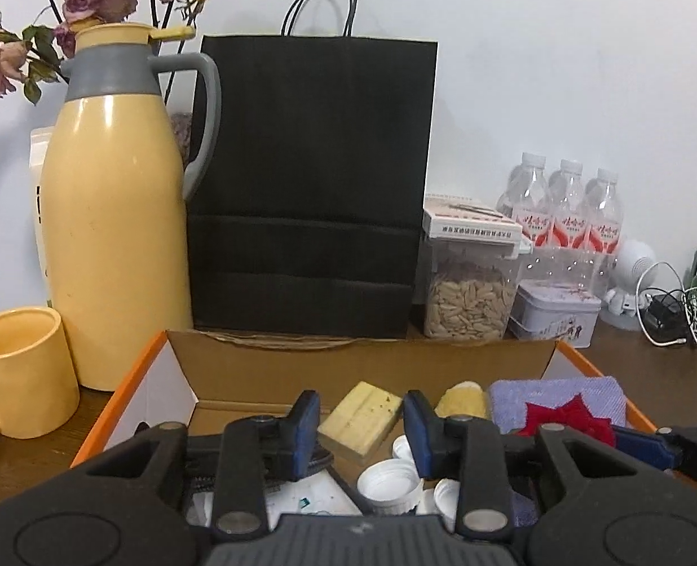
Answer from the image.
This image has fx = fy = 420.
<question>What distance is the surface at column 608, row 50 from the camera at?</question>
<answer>Depth: 471 millimeters.</answer>
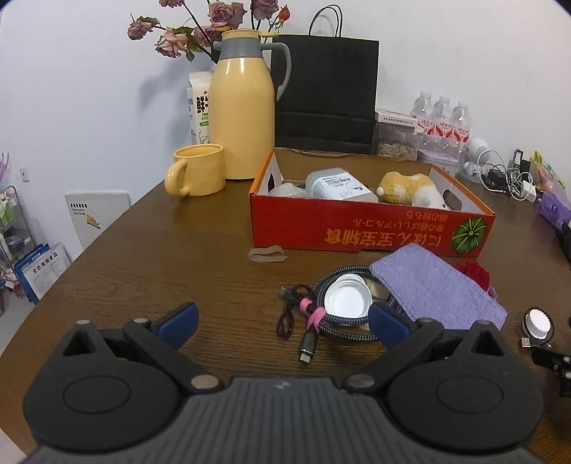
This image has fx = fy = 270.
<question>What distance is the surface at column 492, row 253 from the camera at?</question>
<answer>Depth: 328 millimeters.</answer>
